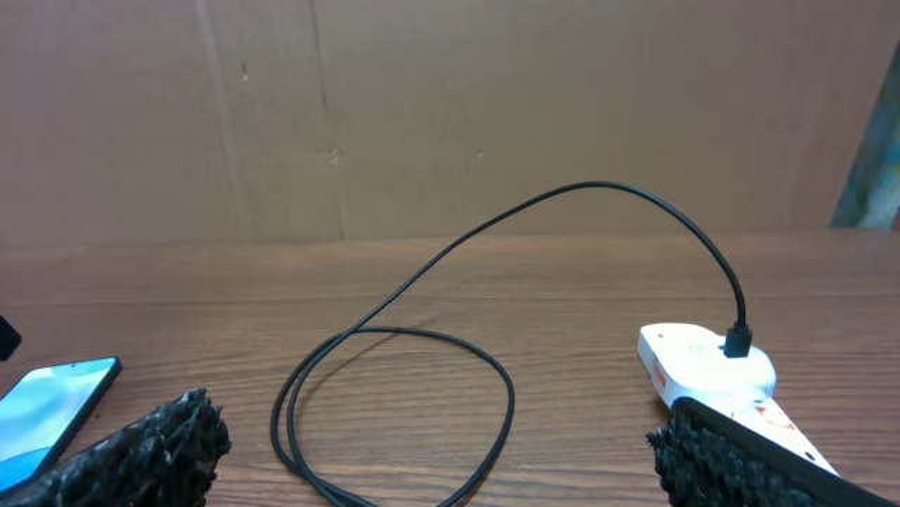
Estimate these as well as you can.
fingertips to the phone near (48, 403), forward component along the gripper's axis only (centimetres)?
20.2 centimetres in the pointing direction.
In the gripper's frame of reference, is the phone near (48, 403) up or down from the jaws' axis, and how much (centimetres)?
Move the gripper 18.7 centimetres down.
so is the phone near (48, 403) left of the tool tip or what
yes
